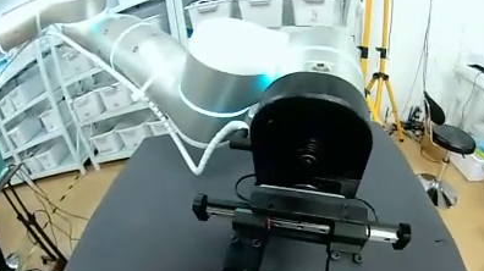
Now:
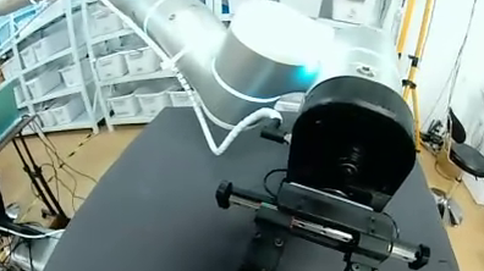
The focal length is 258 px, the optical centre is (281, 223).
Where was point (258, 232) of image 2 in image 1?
[236, 237]
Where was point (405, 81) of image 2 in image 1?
[376, 74]
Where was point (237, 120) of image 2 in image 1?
[210, 137]
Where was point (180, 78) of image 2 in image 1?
[152, 107]
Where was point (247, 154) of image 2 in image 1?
[229, 170]
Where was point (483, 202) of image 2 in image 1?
[474, 178]
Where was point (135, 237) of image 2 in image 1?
[132, 267]
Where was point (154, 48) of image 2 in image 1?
[123, 81]
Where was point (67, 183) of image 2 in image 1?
[63, 227]
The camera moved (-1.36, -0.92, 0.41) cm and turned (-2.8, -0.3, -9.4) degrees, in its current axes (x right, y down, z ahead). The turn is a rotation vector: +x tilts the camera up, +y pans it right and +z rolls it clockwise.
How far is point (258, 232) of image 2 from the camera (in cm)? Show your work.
In image 1: (236, 237)
Lens distortion: small
With the camera's turn undone = (236, 237) rotated by (2.8, 0.3, 9.4) degrees = (237, 217)
Disparity in x = 237 - 258 = -21 px
Pixels from centre = 237 - 281 = -44 px
Depth = (focal length * move right - pixels from centre * move ahead) / disparity = (258 * (-1.36) - (-44) * 0.41) / (-21) = (-350.88 - (-18.04)) / (-21) = -332.84 / (-21) = 15.8 cm
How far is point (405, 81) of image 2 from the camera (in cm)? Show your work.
In image 1: (376, 74)
Lens distortion: too large to triangulate
Depth ~ 154.0 cm
